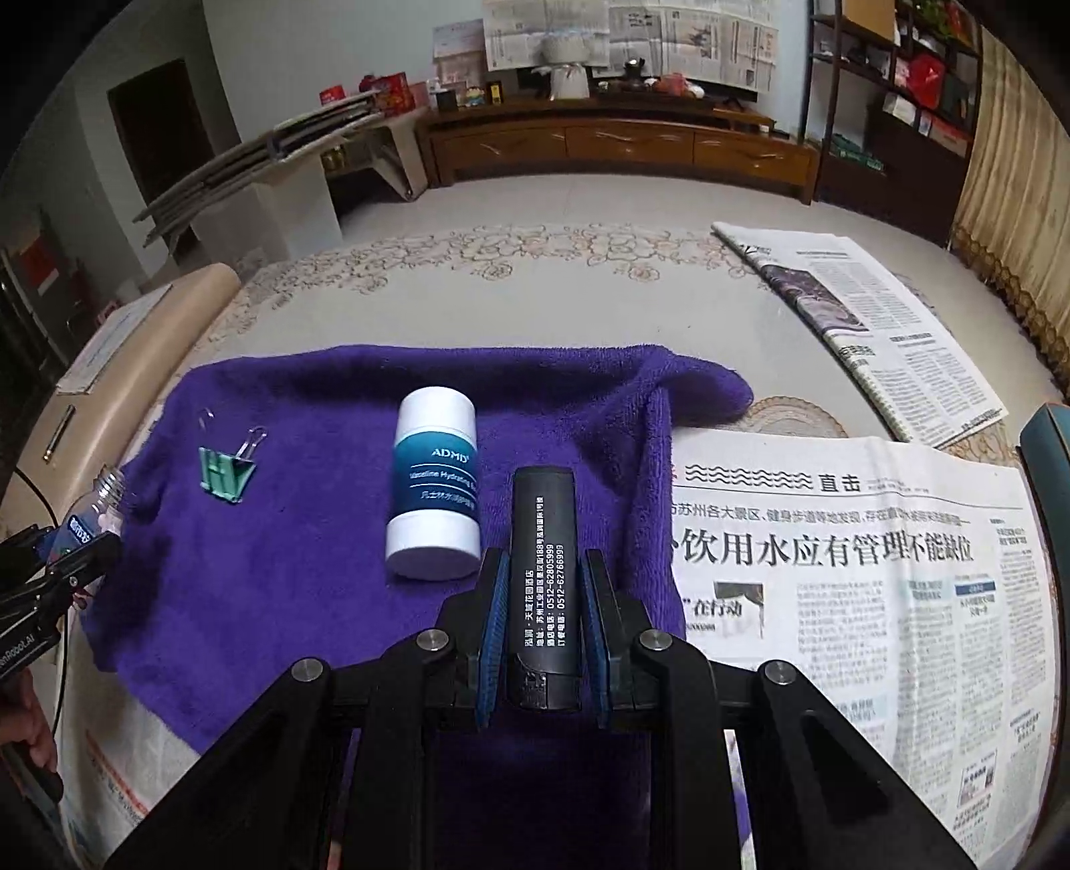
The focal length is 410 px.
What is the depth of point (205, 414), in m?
0.22
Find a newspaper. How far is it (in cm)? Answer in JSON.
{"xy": [889, 569], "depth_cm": 13.7}
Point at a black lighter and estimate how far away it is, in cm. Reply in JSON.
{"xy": [544, 612], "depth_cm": 10.3}
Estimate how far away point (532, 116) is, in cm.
134.3
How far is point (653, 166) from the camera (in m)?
1.45
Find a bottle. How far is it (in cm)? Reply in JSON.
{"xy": [433, 530], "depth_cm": 13.5}
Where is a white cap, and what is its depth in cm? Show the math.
Pixel: (433, 409)
Opposite edges: (398, 415), (474, 416)
Size in pixels = sqrt((474 - 398)^2 + (416 - 415)^2) = 76 px
Real size: about 3.3 cm
Distance = focal length * real size / size in pixels = 410 * 3.3 / 76 = 17.8 cm
